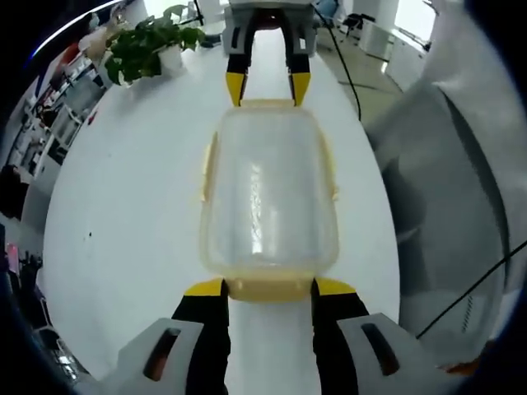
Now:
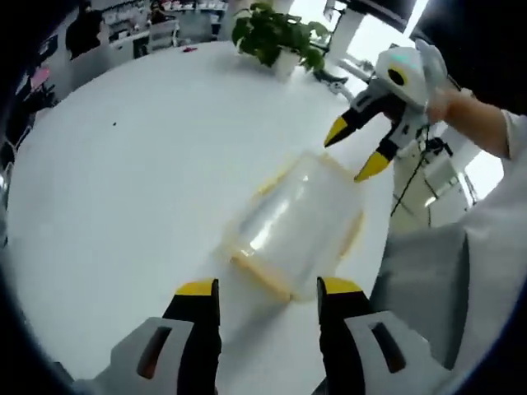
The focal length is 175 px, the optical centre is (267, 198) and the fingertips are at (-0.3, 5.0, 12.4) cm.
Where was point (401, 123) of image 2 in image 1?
[291, 33]
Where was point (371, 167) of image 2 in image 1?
[299, 86]
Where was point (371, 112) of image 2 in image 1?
[249, 41]
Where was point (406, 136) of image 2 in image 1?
[306, 39]
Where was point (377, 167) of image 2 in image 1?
[303, 83]
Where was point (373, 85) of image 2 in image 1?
[235, 15]
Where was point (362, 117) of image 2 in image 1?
[247, 54]
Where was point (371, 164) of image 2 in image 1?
[298, 83]
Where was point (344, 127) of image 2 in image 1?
[243, 78]
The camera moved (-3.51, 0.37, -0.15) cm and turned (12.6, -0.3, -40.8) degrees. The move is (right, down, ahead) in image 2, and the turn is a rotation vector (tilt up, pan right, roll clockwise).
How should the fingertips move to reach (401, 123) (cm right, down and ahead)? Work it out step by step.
Match in image 1: (291, 33)
Lens distortion: too large to triangulate
Depth ~ 15.3 cm
Right of the camera ~ 16.4 cm
Down from the camera ~ -9.2 cm
From the fingertips = (right, down, depth) - fingertips = (16.4, -9.2, 15.3) - (-0.3, 5.0, 12.4) = (16.7, -14.2, 2.9) cm
Would the fingertips close on that exact spot? no
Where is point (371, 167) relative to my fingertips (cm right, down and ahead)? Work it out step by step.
Match in image 1: (299, 86)
Lens distortion: too large to triangulate
Depth ~ 18.5 cm
Right of the camera ~ 12.7 cm
Down from the camera ~ -3.8 cm
From the fingertips = (right, down, depth) - fingertips = (12.7, -3.8, 18.5) - (-0.3, 5.0, 12.4) = (13.0, -8.8, 6.1) cm
Would the fingertips close on that exact spot? no
